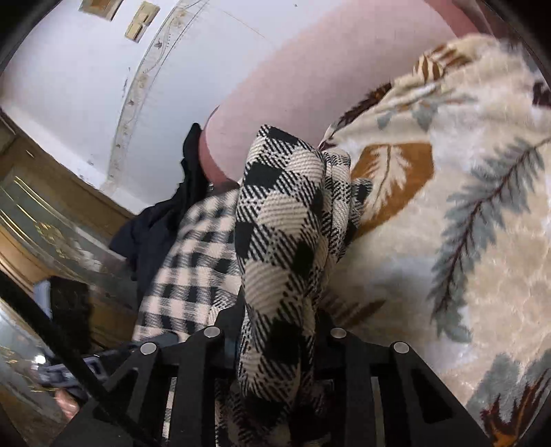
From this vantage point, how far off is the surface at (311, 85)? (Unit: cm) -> Looks like 33.7 centimeters.
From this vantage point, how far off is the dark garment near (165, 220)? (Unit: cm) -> Looks like 58.2 centimeters.
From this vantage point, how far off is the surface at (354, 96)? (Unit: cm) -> Looks like 31.6 centimeters.
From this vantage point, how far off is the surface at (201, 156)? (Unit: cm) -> Looks like 57.2 centimeters.
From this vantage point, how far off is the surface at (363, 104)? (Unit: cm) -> Looks like 31.3 centimeters.
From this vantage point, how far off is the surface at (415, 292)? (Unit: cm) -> Looks like 14.0 centimeters.
